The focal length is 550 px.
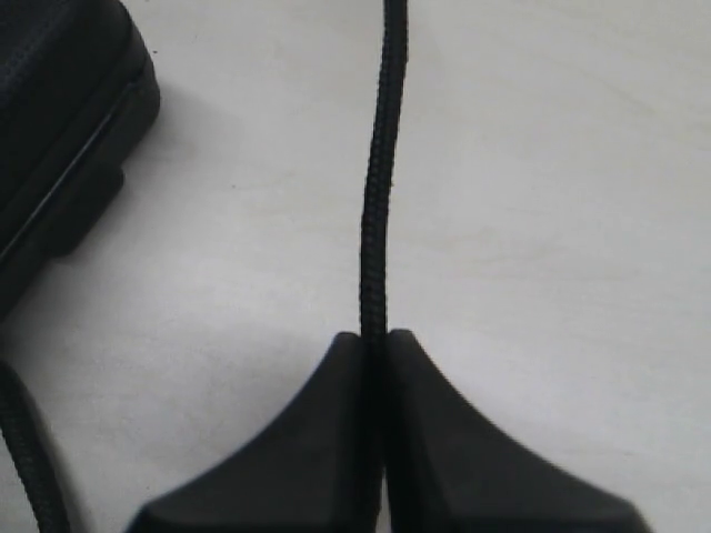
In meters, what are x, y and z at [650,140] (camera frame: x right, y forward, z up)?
(0.105, 0.195, 0.037)

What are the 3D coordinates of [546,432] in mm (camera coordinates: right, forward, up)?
(57, 164, -56)

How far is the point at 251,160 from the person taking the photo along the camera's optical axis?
18.2cm

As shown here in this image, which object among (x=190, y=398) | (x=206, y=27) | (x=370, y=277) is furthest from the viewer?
(x=206, y=27)

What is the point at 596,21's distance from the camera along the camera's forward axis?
0.684ft

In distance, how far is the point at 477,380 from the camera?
0.166 metres

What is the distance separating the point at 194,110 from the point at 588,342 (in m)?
0.149

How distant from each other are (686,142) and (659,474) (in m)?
0.113

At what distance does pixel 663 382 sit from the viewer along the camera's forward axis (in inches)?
6.71

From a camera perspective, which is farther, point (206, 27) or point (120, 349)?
point (206, 27)

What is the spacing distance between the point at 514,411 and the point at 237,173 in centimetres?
11.4

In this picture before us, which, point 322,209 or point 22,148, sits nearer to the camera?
point 22,148

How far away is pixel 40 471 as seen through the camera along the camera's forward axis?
148 millimetres

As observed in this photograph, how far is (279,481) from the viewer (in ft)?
0.202

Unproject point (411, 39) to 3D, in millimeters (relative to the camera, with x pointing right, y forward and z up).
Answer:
(21, 201, 75)

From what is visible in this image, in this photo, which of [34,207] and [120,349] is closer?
[34,207]

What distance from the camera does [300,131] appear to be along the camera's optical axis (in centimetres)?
18.7

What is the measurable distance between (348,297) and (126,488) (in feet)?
0.266

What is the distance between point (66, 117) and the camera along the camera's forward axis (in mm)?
130

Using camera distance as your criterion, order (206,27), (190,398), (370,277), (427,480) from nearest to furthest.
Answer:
(427,480) → (370,277) → (190,398) → (206,27)

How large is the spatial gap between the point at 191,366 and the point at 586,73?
0.170m

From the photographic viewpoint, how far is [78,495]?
150 mm

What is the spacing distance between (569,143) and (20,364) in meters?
0.187
